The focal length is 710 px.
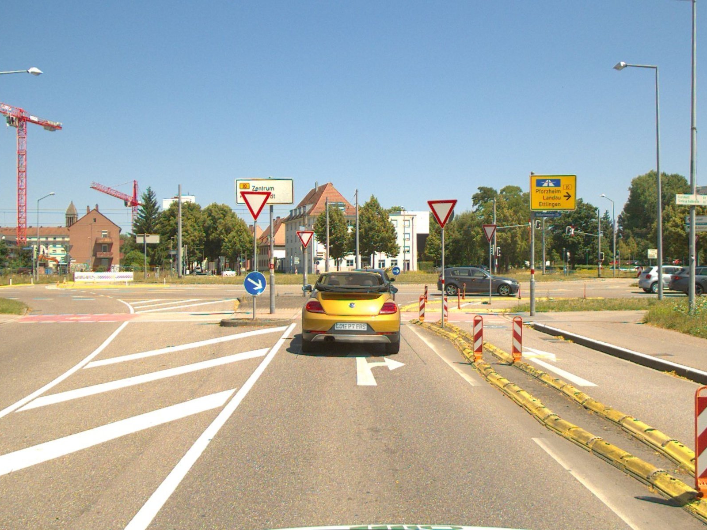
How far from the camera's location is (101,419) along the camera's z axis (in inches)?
292

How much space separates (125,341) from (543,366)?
899cm

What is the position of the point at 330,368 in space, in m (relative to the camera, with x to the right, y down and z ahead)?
(-0.34, 1.49, 10.79)

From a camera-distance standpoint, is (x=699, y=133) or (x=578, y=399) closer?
(x=578, y=399)

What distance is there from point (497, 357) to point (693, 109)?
10070 millimetres

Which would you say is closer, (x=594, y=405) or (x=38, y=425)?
(x=38, y=425)

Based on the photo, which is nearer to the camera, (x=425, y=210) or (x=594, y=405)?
(x=594, y=405)

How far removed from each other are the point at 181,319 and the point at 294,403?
14.5 metres

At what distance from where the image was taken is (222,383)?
946cm

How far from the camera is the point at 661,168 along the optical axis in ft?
99.0

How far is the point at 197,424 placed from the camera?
22.6ft

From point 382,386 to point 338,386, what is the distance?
0.60 meters

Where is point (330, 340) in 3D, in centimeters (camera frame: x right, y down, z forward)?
(-40, 125, 1243)

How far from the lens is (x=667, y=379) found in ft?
33.5

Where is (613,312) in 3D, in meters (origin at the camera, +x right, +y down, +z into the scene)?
(8.43, 1.48, 22.97)

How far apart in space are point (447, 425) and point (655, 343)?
314 inches

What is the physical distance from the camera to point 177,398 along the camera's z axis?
840 cm

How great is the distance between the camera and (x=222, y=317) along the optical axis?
21996 millimetres

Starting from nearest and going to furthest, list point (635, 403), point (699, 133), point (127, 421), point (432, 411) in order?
point (127, 421), point (432, 411), point (635, 403), point (699, 133)

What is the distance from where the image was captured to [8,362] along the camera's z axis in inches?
499

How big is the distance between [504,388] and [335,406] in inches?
98.7

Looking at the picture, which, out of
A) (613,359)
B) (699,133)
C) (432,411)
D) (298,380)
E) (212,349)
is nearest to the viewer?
(432,411)

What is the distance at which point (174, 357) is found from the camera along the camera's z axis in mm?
12505
